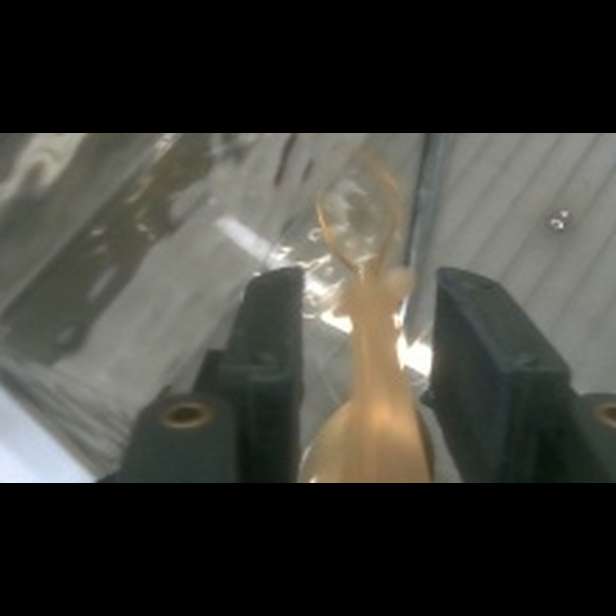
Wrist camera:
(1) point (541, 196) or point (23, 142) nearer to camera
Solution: Point (23, 142).
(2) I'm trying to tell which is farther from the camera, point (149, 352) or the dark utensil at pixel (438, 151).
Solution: The dark utensil at pixel (438, 151).
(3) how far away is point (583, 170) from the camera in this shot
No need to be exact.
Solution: ~0.20m.
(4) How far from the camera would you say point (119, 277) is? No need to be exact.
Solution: ~0.15m.
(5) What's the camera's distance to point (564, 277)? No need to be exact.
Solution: ~0.19m.
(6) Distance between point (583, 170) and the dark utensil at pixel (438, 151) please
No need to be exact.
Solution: ~0.05m.
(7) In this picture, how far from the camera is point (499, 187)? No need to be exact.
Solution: ~0.20m.
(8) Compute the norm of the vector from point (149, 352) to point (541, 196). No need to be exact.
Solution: ~0.13m.
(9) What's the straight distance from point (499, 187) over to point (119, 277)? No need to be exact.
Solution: ~0.13m.
